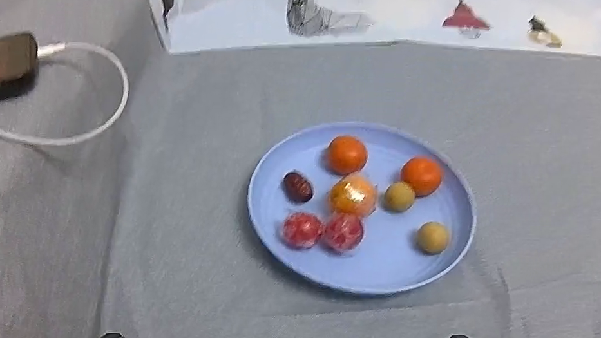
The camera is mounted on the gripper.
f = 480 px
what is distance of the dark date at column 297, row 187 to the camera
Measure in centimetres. 42.7 centimetres.
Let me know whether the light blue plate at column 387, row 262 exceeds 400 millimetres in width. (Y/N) N.
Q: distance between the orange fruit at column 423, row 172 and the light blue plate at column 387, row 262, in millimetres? 97 millimetres.
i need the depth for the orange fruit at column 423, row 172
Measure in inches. 16.9 inches.
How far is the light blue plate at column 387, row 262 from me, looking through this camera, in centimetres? 39.1 centimetres.
